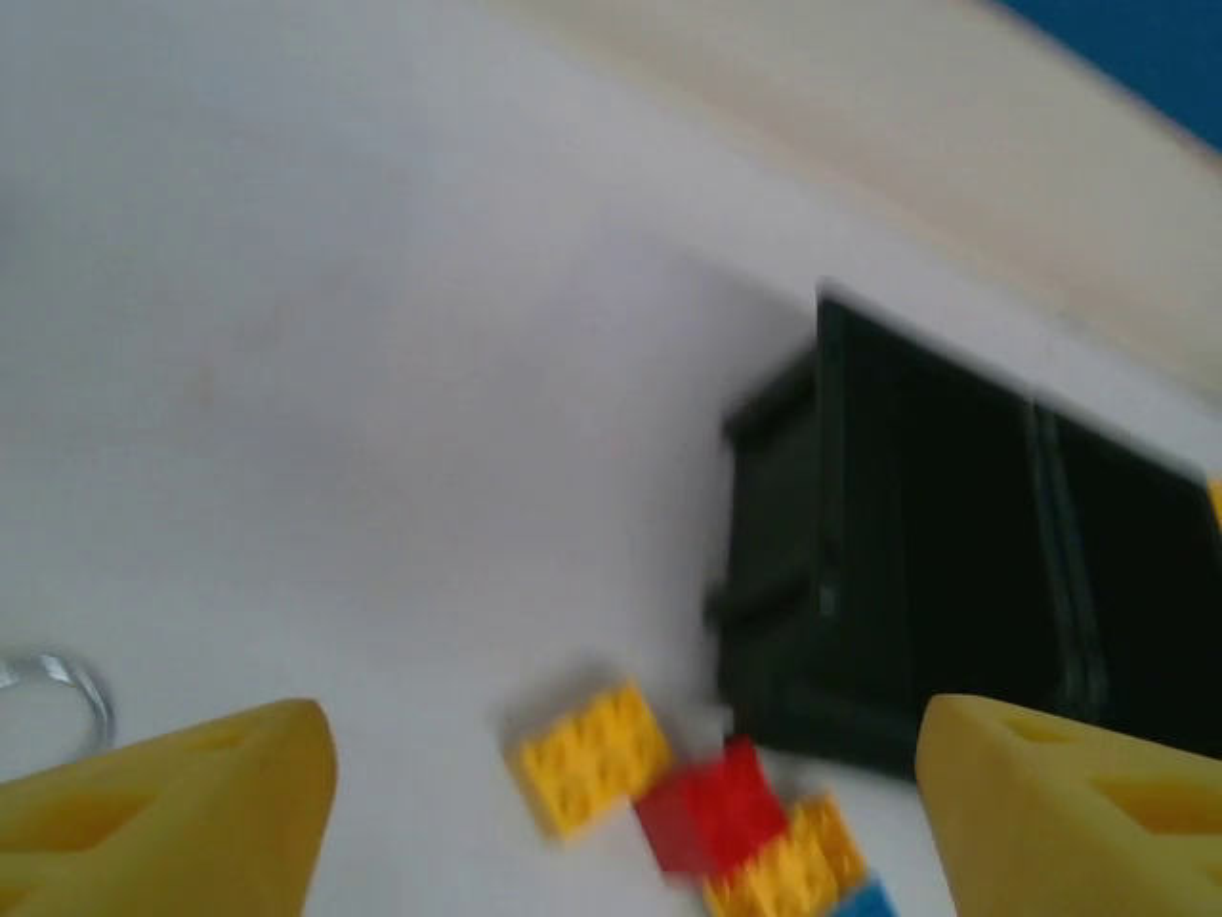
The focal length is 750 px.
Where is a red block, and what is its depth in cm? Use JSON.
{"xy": [711, 816], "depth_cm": 23.4}
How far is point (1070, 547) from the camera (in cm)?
30.8
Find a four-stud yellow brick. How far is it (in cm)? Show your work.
Pixel: (604, 753)
Edges: (527, 798), (656, 723)
Size in the image = sqrt((656 - 527)^2 + (798 - 723)^2) = 149 px
Actual size ≈ 4.9 cm
Depth = focal length * actual size / size in the image = 750 * 4.9 / 149 = 24.7 cm
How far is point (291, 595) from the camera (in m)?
0.25
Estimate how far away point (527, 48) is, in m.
0.43
